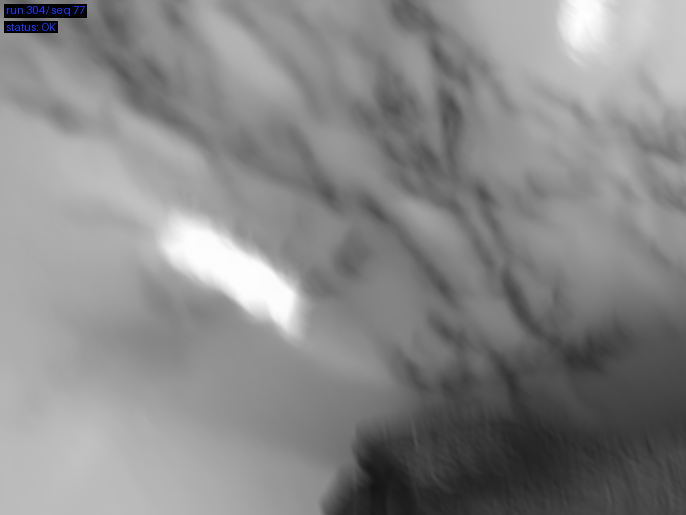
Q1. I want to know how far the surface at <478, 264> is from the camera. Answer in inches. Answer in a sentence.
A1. The surface at <478, 264> sits about 5.7 in away.

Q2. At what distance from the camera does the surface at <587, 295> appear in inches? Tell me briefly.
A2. Looks like 5.6 in.

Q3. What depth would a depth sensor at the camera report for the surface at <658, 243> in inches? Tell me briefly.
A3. 5.5 in.

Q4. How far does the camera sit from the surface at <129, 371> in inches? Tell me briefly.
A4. Somewhere near 6.1 in.

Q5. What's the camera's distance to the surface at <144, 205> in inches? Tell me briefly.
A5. Approximately 5.8 in.

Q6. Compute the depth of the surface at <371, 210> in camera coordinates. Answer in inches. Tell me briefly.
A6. Approximately 5.7 in.

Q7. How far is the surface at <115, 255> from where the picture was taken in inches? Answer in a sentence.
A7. Its depth is about 5.9 in.

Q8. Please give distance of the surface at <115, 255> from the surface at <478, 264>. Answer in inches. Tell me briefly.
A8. 2.2 in or so.

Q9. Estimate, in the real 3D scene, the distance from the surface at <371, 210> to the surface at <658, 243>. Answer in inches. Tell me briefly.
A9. Somewhere around 1.7 in.

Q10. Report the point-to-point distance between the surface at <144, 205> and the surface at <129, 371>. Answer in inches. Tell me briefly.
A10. approx 1.1 in

